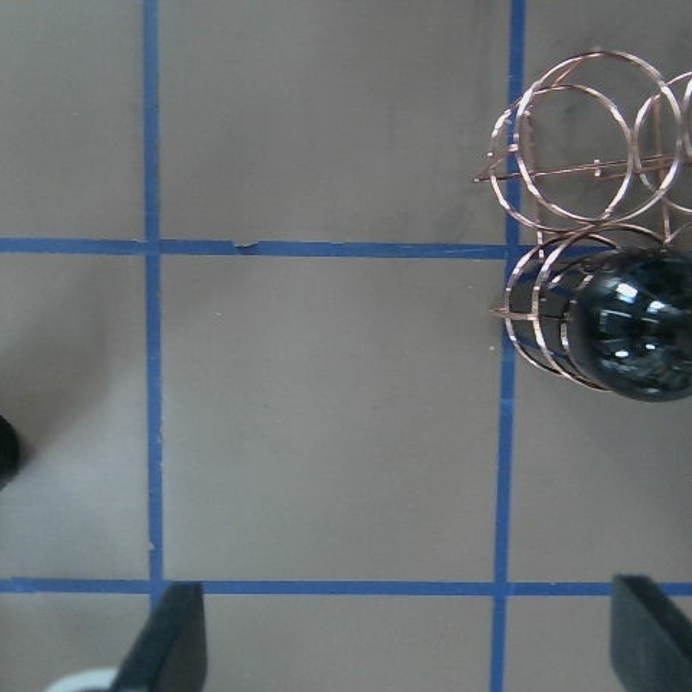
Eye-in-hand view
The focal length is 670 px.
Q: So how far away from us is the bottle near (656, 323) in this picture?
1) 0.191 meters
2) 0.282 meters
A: 2
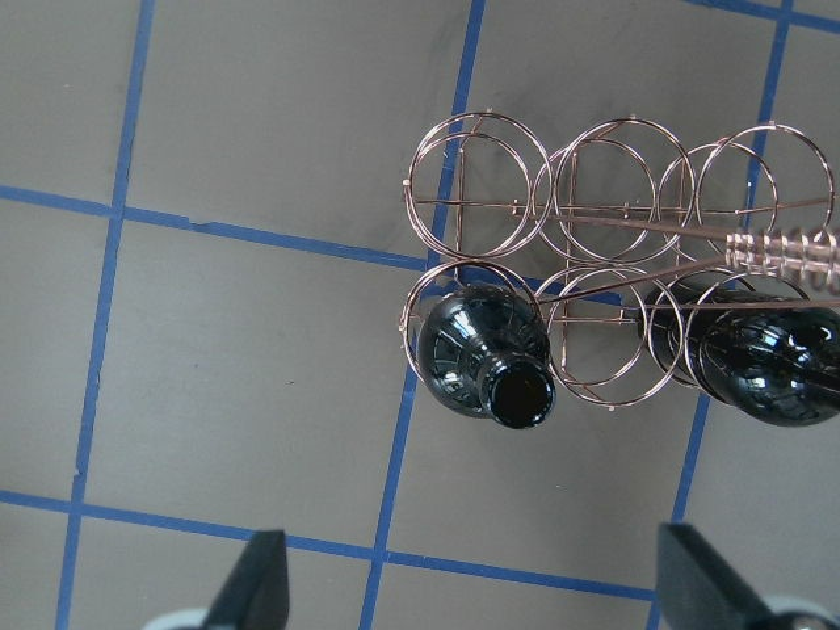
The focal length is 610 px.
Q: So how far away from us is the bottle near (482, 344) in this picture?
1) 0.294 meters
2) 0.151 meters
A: 1
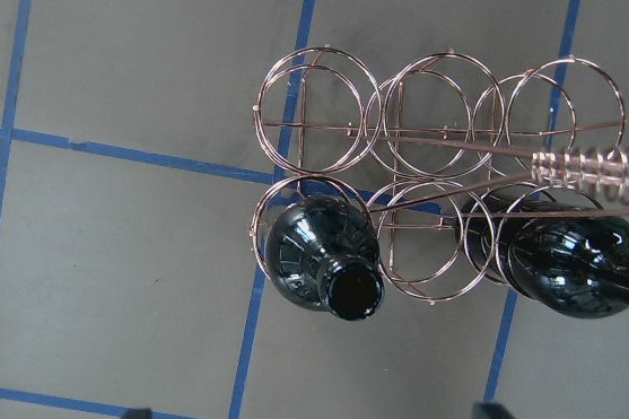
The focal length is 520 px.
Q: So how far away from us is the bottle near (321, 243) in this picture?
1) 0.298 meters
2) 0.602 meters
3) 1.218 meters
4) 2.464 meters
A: 1
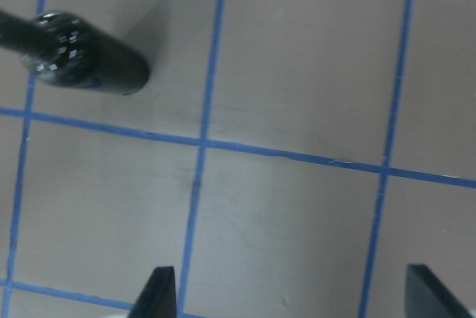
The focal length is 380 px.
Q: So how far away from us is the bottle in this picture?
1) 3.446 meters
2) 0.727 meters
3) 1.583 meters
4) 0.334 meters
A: 4
